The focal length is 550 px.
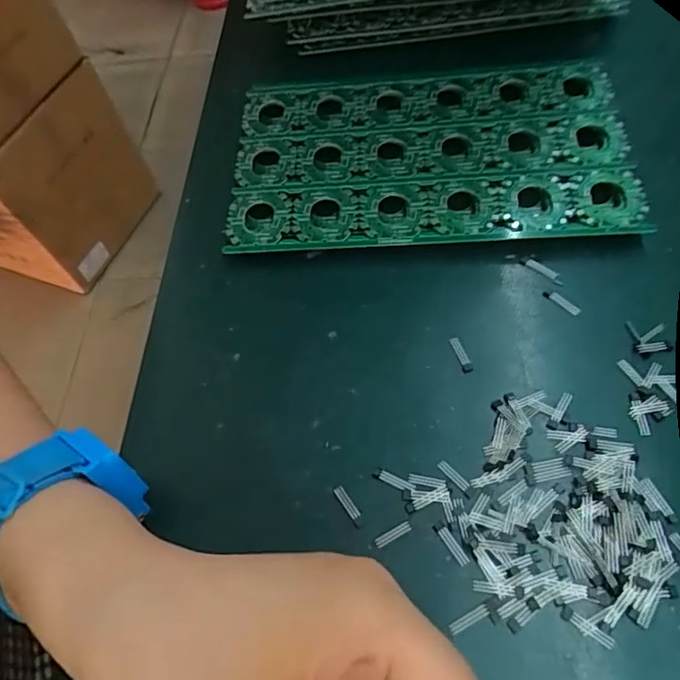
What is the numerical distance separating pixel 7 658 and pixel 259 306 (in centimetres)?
20.1

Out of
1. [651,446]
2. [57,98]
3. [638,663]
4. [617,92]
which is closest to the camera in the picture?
[638,663]

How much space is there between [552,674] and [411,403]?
4.23 inches

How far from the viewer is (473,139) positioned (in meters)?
0.29

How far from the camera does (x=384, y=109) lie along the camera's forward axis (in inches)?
12.62

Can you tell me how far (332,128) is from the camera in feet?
1.02

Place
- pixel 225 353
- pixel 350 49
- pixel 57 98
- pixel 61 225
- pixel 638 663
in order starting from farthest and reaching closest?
pixel 61 225, pixel 57 98, pixel 350 49, pixel 225 353, pixel 638 663

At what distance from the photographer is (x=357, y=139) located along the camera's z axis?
306 mm

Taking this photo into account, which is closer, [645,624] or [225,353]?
[645,624]

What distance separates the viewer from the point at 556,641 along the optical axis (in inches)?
7.40

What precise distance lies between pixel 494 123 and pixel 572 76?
0.200 feet

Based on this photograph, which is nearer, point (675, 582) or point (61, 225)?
point (675, 582)

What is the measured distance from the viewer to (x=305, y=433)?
0.766 feet

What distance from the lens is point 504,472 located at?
0.711ft

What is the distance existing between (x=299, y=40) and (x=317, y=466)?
272 mm

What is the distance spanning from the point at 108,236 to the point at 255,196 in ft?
3.25

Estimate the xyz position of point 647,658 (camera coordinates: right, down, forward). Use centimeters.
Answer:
(10.2, 10.6, 18.3)

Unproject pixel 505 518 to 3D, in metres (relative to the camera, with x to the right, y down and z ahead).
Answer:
(0.062, 0.067, 0.207)

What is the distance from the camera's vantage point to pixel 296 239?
0.902ft

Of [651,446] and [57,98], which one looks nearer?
[651,446]

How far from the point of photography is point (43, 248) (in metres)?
1.09

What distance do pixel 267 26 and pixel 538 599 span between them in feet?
1.11

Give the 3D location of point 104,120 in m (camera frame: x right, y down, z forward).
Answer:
(-0.452, -0.421, 1.055)
